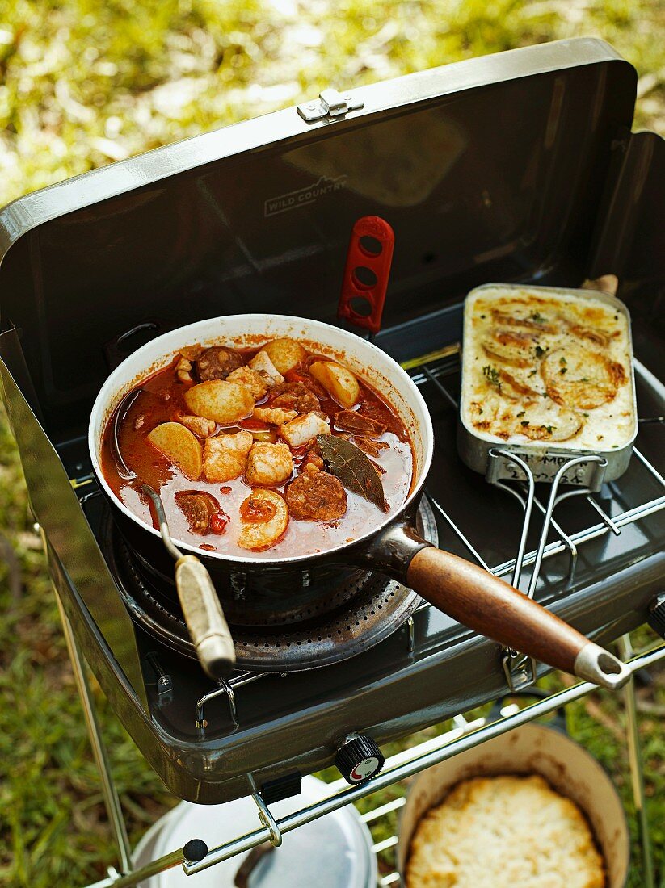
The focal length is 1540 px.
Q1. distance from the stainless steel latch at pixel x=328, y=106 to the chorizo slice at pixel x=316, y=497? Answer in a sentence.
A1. As the crow flies, the stainless steel latch at pixel x=328, y=106 to the chorizo slice at pixel x=316, y=497 is 31cm.

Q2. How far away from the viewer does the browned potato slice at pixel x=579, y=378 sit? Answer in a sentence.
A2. The camera is separated from the browned potato slice at pixel x=579, y=378 by 128cm.

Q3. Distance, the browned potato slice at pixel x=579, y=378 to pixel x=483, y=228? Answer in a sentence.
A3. The browned potato slice at pixel x=579, y=378 and pixel x=483, y=228 are 18cm apart.

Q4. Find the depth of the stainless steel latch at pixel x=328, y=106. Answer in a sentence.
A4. The stainless steel latch at pixel x=328, y=106 lies at roughly 120cm from the camera.

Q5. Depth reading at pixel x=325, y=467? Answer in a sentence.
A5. The camera is separated from pixel x=325, y=467 by 114cm.

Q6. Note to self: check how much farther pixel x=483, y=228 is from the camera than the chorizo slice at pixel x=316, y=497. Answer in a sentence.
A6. The difference in camera distance, pixel x=483, y=228 minus the chorizo slice at pixel x=316, y=497, is 26cm.

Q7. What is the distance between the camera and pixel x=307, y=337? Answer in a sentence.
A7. Pixel x=307, y=337 is at a depth of 124cm.

